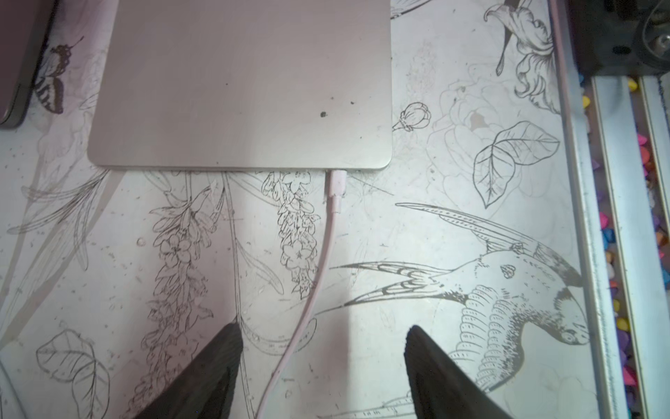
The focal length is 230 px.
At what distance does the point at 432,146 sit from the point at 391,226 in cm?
6.0

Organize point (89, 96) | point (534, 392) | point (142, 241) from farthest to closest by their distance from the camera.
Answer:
point (89, 96)
point (142, 241)
point (534, 392)

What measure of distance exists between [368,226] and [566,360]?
0.438ft

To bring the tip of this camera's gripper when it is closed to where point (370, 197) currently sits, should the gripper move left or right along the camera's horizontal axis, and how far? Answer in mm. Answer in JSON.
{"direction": "right", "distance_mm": 31}

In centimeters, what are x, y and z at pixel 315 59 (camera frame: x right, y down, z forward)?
(-0.6, -9.6, 16.5)

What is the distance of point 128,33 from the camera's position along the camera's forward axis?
0.179 metres

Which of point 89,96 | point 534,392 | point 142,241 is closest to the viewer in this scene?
point 534,392

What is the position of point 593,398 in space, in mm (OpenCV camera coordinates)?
(152, 102, 132)

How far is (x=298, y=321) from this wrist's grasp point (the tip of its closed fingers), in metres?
0.060

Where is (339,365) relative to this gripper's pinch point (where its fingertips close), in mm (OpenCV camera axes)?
(10, 41, 49)

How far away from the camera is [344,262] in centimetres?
15.4

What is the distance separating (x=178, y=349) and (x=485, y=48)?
0.289m

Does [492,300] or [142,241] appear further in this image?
[142,241]

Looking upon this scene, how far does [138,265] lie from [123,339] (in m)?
0.045

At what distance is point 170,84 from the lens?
170 millimetres

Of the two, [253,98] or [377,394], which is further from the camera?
[253,98]

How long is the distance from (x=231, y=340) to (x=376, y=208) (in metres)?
0.109

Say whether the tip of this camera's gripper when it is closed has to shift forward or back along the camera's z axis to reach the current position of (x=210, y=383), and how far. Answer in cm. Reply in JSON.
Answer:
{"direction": "back", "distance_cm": 2.4}

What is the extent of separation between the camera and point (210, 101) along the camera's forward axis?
166mm

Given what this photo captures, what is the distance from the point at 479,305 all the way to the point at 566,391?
0.061 metres

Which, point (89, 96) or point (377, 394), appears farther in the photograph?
point (89, 96)

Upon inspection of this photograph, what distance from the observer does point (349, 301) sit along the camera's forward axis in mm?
149

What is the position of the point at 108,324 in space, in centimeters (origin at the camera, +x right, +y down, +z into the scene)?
(-14.5, 7.5, 15.7)

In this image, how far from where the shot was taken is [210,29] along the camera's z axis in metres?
0.175

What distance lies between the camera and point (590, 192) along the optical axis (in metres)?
0.149

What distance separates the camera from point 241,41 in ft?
0.563

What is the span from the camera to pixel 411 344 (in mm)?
88
